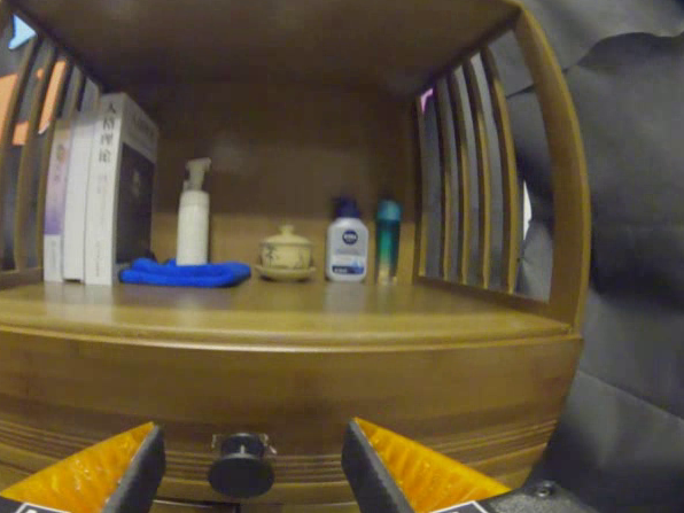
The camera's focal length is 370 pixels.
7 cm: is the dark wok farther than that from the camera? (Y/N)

Dark wok not visible

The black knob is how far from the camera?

14.5 cm

